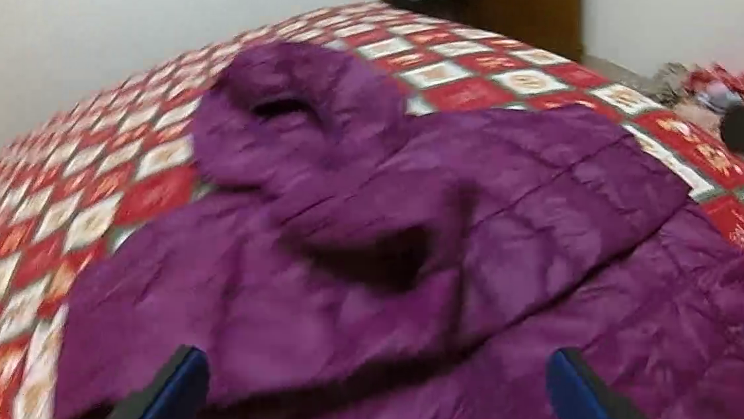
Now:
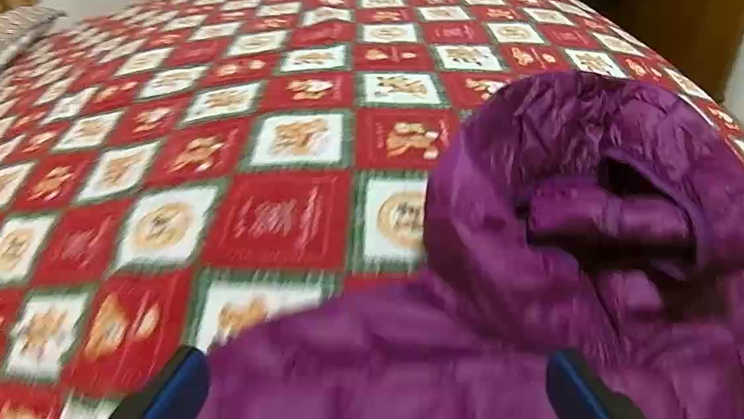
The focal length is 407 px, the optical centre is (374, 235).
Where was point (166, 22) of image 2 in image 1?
[72, 126]
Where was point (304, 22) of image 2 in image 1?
[170, 95]
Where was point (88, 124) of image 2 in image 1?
[30, 202]
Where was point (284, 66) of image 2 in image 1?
[156, 126]
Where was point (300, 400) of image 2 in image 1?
[155, 247]
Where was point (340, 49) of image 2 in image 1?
[193, 104]
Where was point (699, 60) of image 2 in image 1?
[548, 26]
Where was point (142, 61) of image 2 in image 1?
[59, 155]
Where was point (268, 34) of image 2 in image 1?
[145, 111]
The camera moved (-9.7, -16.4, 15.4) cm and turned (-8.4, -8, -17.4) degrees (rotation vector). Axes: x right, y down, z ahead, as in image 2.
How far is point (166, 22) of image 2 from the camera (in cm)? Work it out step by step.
Match in image 1: (72, 126)
Lens distortion: too large to triangulate
Depth ≈ 71.1 cm
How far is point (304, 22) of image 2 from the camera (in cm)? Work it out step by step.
Match in image 1: (170, 95)
Lens distortion: too large to triangulate
Depth ≈ 60.8 cm
